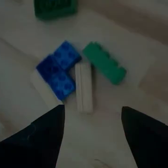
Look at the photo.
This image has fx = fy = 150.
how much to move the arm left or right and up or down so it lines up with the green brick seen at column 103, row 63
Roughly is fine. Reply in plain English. The alignment correction needed for the green brick seen at column 103, row 63 in the gripper's own frame is 0.02 m to the right and 0.01 m up.
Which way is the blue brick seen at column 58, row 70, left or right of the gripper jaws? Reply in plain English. Relative to the end effector, the blue brick seen at column 58, row 70 falls on the left.
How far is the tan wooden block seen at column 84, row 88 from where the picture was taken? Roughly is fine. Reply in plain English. The camera's distance to the tan wooden block seen at column 84, row 88 comes out to 0.23 m.
